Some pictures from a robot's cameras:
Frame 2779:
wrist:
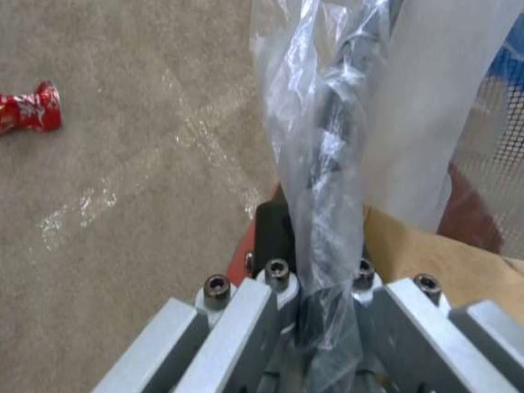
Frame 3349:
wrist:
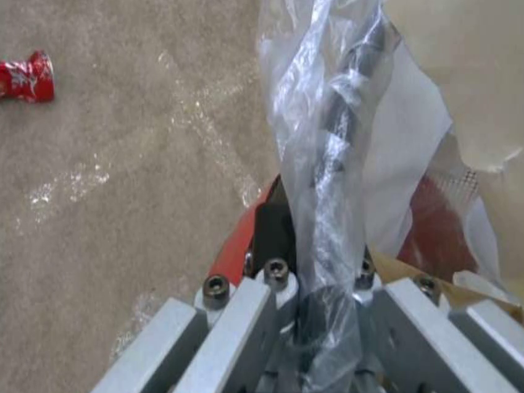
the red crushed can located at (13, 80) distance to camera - 46.2 centimetres
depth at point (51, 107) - 48.4 centimetres
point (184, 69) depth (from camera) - 58.3 centimetres
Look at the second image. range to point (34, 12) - 53.8 centimetres
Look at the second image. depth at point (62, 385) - 36.8 centimetres
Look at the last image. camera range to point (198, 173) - 51.3 centimetres
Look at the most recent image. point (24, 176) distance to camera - 43.8 centimetres
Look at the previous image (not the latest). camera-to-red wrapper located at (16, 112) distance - 46.7 centimetres
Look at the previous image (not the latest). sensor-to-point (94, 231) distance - 45.2 centimetres
